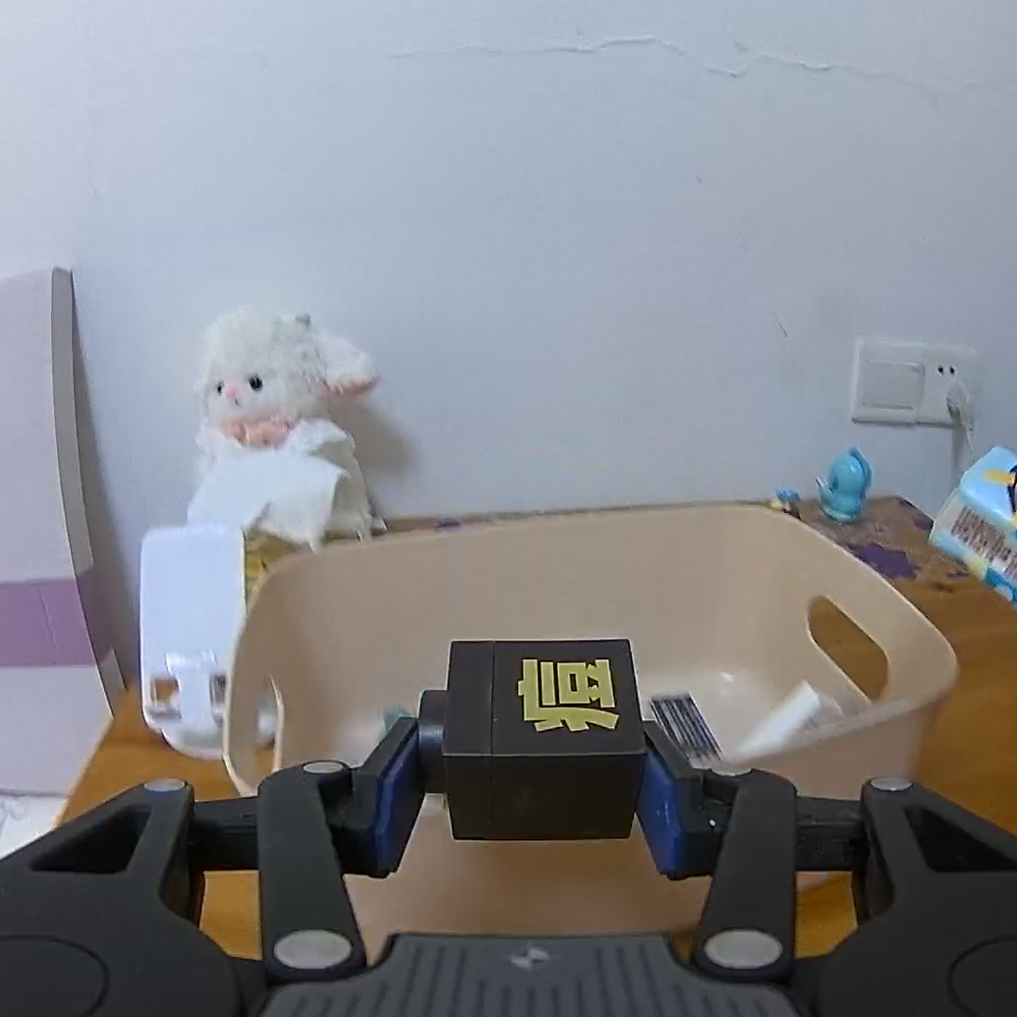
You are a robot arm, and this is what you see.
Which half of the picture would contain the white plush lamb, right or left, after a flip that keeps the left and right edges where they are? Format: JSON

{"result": "left"}

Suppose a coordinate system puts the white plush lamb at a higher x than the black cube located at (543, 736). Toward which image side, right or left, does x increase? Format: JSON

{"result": "left"}

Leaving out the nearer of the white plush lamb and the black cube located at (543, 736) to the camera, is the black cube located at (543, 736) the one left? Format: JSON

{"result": "no"}

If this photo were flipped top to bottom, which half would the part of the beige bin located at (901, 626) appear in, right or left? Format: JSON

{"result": "right"}

